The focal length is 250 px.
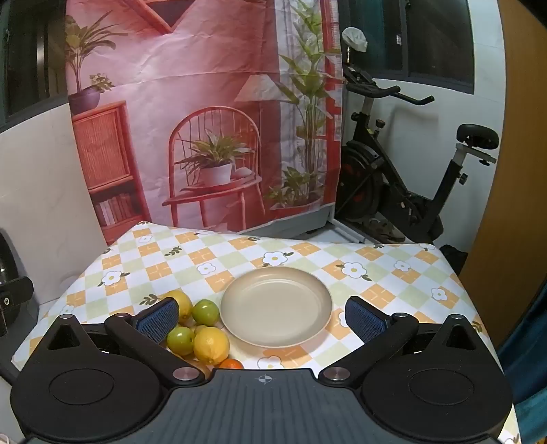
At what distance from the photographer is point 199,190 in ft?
3.409

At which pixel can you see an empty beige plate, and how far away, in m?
(276, 305), 0.449 m

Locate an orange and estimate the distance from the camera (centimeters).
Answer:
(230, 363), 31.2 centimeters

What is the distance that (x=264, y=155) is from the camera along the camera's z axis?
1147 millimetres

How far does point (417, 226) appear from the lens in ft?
3.859

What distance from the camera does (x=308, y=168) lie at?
1.312m

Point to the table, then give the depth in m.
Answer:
(393, 269), 0.531 m

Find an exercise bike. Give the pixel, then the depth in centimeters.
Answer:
(419, 211), 112.2 centimeters

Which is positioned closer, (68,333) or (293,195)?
(68,333)

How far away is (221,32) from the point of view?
2.601 ft

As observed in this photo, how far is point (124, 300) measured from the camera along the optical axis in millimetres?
454

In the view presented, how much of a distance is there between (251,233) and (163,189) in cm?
50.3

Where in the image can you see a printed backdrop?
(205, 112)

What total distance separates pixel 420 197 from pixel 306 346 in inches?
40.05

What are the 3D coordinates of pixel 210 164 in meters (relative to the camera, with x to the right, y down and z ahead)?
(-0.258, -0.240, 1.020)

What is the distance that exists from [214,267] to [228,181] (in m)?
0.613

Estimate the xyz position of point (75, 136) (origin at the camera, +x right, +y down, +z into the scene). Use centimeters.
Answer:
(-68.5, -31.8, 66.4)

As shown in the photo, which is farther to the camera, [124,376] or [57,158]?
[57,158]

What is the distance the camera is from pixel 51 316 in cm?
38.3

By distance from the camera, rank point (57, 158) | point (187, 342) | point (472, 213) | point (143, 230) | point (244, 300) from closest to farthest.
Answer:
point (187, 342) < point (244, 300) < point (143, 230) < point (57, 158) < point (472, 213)

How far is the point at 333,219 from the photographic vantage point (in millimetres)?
1576

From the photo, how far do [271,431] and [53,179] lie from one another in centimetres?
136.6
